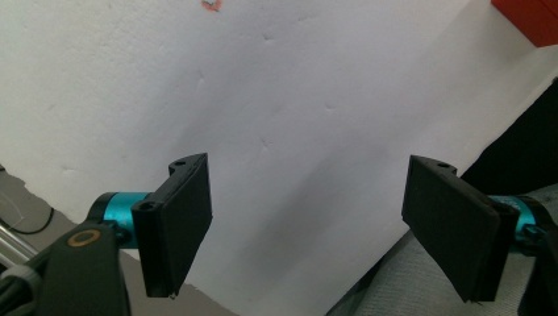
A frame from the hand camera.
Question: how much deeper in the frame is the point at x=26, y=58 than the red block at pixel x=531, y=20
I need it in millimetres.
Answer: 26 mm

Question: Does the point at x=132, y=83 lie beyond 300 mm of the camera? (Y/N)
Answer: N

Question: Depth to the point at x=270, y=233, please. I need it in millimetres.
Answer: 153 mm

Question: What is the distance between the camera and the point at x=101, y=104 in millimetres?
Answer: 147 mm

